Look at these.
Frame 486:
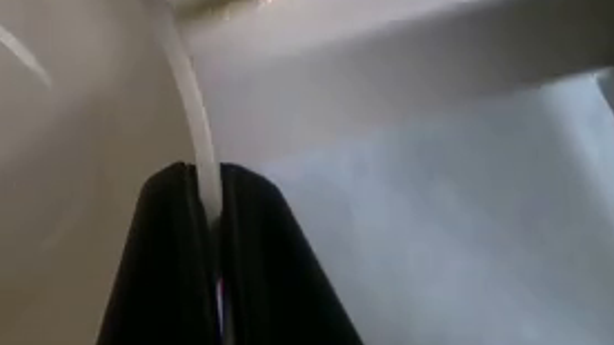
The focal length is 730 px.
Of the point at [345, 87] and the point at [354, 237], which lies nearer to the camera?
point at [345, 87]
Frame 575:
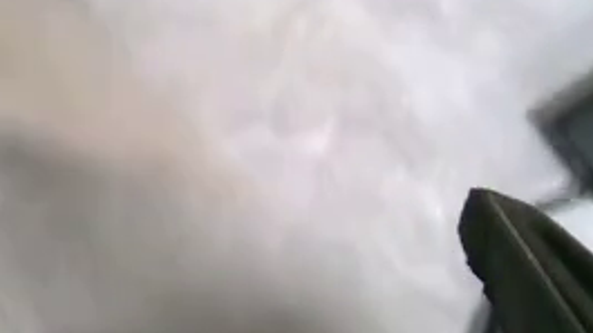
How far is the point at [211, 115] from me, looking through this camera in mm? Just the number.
768
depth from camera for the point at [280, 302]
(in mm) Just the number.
749
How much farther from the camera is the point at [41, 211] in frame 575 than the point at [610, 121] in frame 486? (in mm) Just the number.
105
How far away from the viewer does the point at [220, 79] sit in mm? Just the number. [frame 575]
772
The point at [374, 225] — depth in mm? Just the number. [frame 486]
667
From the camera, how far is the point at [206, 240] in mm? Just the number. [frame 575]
757
